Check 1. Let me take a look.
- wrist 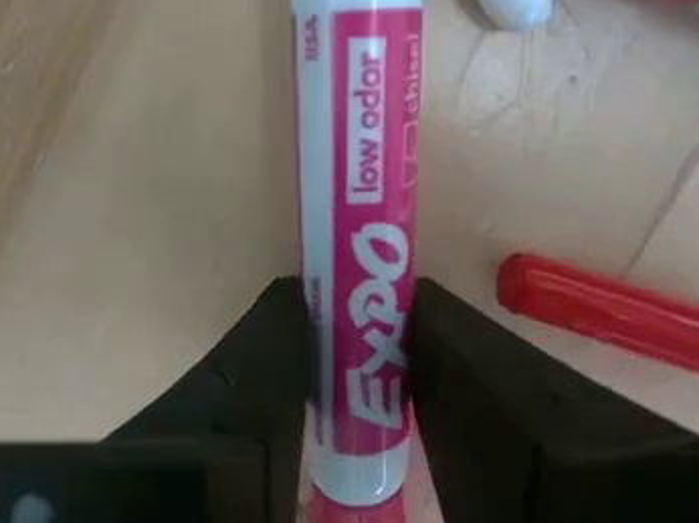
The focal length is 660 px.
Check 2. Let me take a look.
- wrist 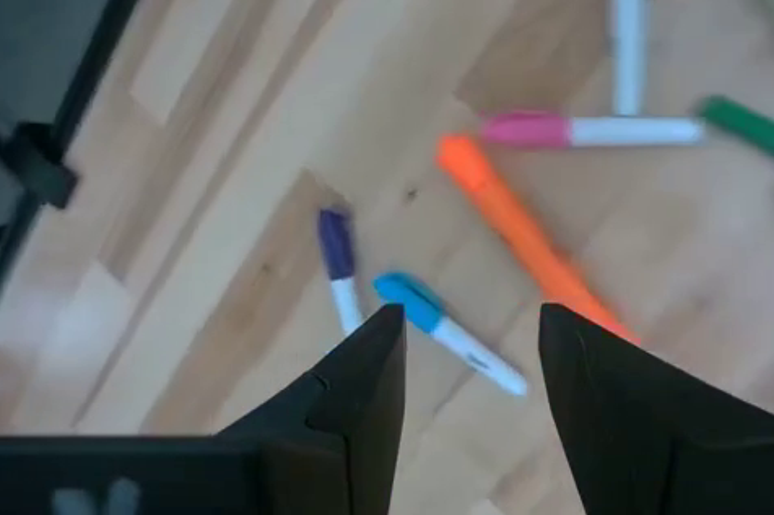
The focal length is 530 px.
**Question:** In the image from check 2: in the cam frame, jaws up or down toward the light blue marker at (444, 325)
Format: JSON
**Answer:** {"value": "down"}

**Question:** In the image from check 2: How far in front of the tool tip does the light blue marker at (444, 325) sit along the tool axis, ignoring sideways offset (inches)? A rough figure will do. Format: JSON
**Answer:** {"value_in": 5}

